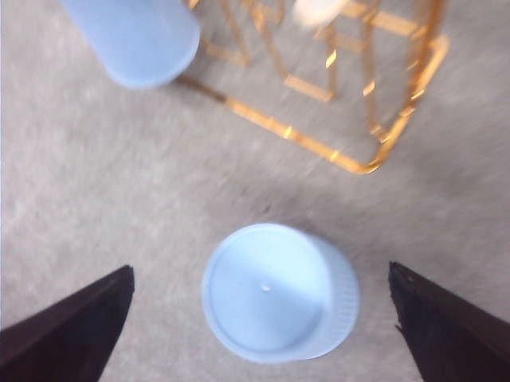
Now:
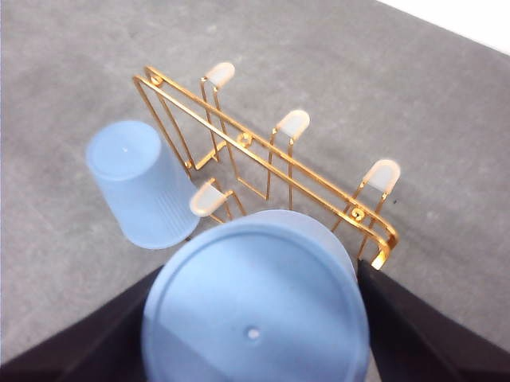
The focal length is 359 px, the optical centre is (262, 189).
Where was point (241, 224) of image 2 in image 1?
moved
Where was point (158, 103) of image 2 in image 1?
out of view
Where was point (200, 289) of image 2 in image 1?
moved
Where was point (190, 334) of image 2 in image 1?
moved
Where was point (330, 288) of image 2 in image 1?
moved
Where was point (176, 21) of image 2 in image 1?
out of view
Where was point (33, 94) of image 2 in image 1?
out of view
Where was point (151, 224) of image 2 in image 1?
[132, 36]
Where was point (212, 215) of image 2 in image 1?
[218, 49]
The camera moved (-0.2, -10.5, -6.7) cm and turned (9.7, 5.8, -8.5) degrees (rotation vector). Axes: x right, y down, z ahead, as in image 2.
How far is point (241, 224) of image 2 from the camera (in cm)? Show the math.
Same point in image 1: it moved, so can't triangulate
Depth ≈ 8.9 cm
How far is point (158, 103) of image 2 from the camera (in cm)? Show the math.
Same point in image 1: out of view, so can't triangulate
Depth ≈ 48.9 cm
